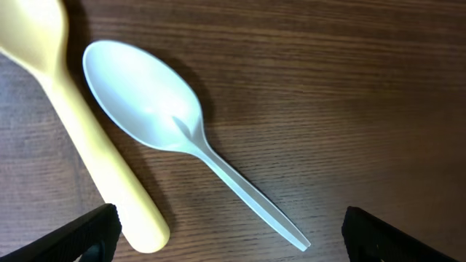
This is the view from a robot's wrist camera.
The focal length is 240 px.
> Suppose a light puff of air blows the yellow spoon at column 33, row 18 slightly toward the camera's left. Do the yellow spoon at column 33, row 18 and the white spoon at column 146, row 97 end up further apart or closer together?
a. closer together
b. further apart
b
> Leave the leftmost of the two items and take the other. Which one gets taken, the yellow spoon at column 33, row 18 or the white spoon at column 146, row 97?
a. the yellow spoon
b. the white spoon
b
